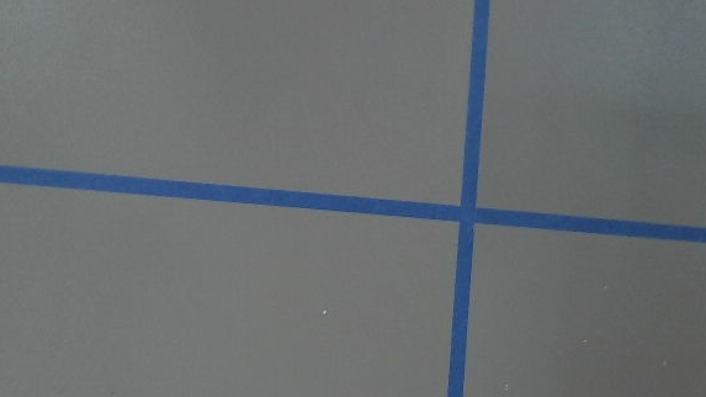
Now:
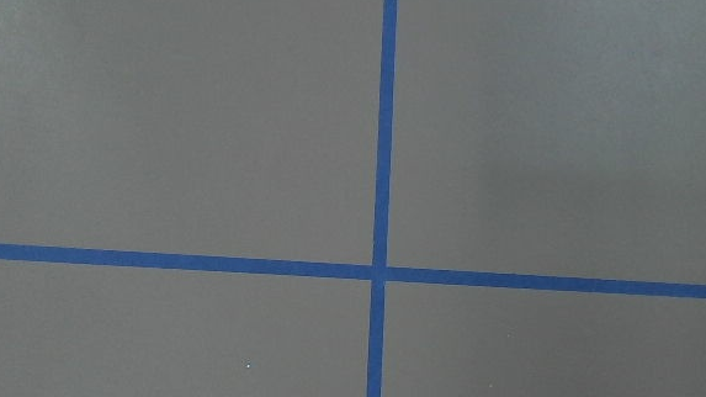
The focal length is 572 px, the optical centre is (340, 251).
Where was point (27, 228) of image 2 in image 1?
[87, 154]
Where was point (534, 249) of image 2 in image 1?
[638, 193]
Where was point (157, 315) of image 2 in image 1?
[227, 253]
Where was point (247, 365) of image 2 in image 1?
[323, 311]
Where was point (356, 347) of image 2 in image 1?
[441, 294]
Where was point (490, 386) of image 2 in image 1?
[585, 342]
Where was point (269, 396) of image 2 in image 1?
[346, 344]
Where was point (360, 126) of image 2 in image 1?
[452, 50]
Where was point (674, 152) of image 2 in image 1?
out of view
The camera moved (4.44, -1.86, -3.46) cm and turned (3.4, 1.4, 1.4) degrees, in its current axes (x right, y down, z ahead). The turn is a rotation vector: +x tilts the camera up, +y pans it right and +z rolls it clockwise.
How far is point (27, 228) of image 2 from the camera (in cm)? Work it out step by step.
Match in image 1: (87, 154)
Lens distortion: small
Corrected for the turn = (87, 154) rotated by (-3.4, -1.4, -1.4) degrees = (70, 194)
Shift in x = 70 - 27 = 43 px
Pixels from centre = 70 - 340 = -270 px
Depth = (focal length * move right - pixels from centre * move ahead) / shift = (572 * 4.44 - (-270) * (-3.46)) / 43 = (2539.68 - 934.2) / 43 = 1605.48 / 43 = 37.3 cm
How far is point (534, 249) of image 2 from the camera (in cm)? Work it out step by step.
Match in image 1: (638, 193)
Lens distortion: small
Corrected for the turn = (638, 193) rotated by (-3.4, -1.4, -1.4) degrees = (618, 221)
Shift in x = 618 - 534 = 84 px
Pixels from centre = 618 - 340 = 278 px
Depth = (focal length * move right - pixels from centre * move ahead) / shift = (572 * 4.44 - 278 * (-3.46)) / 84 = (2539.68 - (-961.88)) / 84 = 3501.56 / 84 = 41.7 cm
